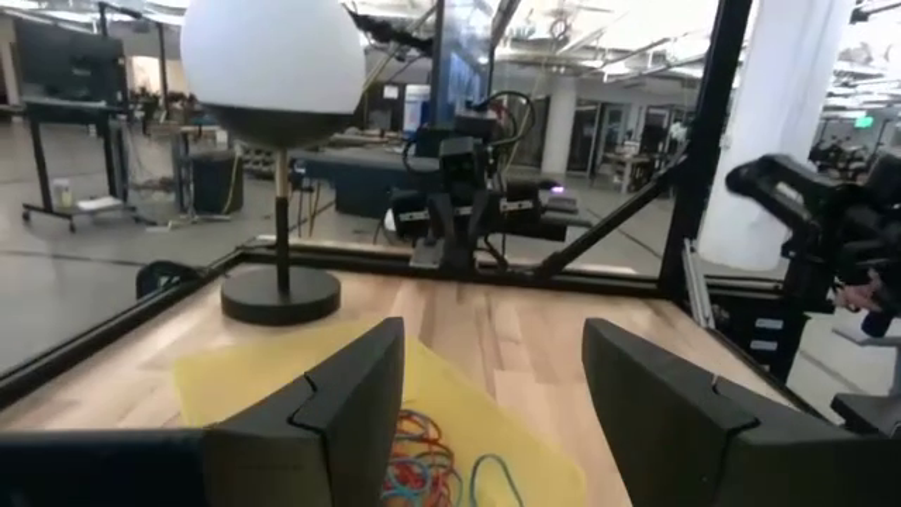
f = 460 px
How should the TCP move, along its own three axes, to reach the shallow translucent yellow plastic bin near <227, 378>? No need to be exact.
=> Shift 19 cm left, 15 cm down and 20 cm forward.
